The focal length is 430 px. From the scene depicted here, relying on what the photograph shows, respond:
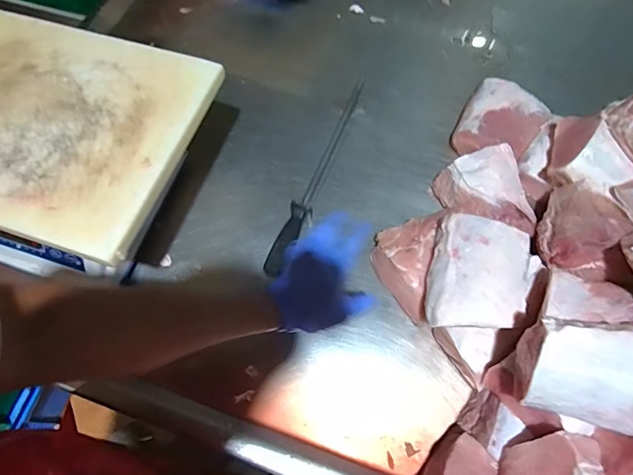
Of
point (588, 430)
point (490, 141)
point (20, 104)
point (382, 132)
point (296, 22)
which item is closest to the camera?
point (588, 430)

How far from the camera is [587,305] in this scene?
1.680 feet

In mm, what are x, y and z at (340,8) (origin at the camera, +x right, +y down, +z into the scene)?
(51, -473, 890)

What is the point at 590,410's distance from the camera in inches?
17.51

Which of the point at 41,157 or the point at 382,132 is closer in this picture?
the point at 41,157

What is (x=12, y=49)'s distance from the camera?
0.617 m

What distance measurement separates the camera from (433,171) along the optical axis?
2.436 feet

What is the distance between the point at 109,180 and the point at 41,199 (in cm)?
7.9

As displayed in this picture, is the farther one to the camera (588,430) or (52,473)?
(588,430)

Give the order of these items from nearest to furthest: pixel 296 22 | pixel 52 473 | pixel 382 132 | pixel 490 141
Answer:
pixel 52 473
pixel 490 141
pixel 382 132
pixel 296 22

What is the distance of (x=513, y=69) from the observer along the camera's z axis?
872 mm

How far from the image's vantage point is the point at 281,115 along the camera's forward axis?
2.589 feet

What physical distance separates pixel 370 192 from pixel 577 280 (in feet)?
1.074

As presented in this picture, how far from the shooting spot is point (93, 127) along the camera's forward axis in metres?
0.549

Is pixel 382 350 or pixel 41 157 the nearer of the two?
pixel 41 157

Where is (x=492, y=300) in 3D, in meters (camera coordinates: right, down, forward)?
(0.219, 0.078, 0.534)

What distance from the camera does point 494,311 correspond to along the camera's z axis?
531 millimetres

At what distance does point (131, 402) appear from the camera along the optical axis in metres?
0.570

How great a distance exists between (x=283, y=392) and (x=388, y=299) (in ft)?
0.655

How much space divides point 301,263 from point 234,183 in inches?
10.48

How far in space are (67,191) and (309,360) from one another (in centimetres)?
37.7

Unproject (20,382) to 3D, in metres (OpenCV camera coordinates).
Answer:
(-0.240, 0.118, 0.348)

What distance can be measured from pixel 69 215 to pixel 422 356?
49.4 centimetres
